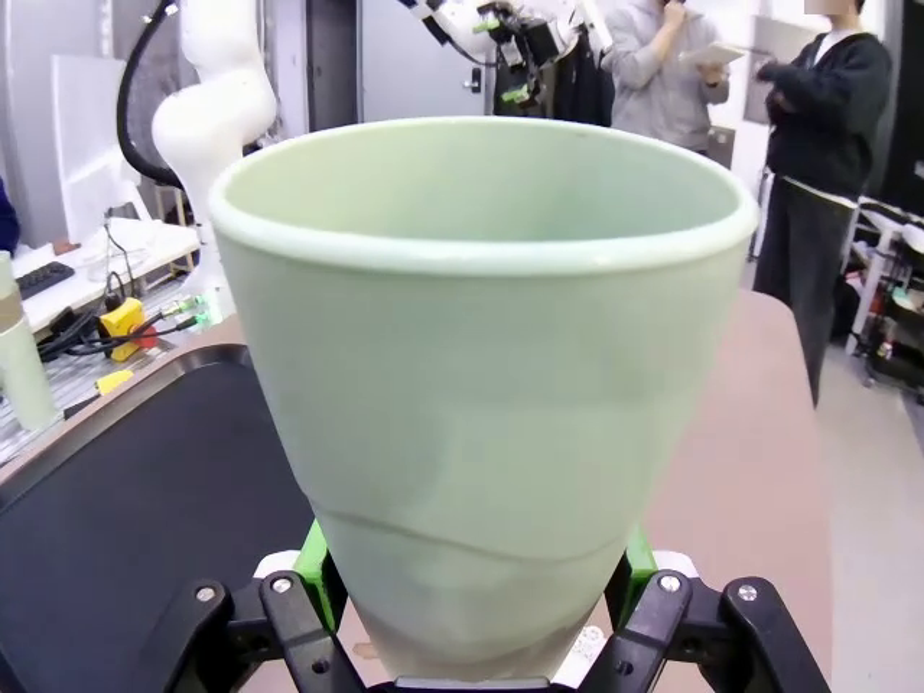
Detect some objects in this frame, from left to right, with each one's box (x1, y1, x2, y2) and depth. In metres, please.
black tray: [0, 345, 313, 693]; 0.331 m
light green bottle: [0, 251, 58, 430]; 0.539 m
black keyboard: [16, 261, 75, 300]; 0.855 m
yellow tool: [95, 370, 134, 396]; 0.613 m
yellow tool: [100, 297, 146, 362]; 0.715 m
white tablet: [680, 42, 746, 66]; 1.288 m

